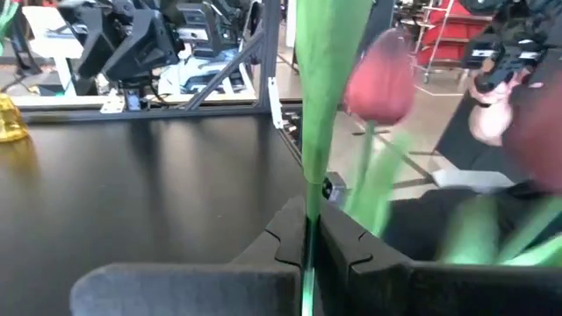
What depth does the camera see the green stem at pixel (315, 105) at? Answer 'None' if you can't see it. 8 cm.
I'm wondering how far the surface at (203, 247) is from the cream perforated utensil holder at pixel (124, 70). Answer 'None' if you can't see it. None
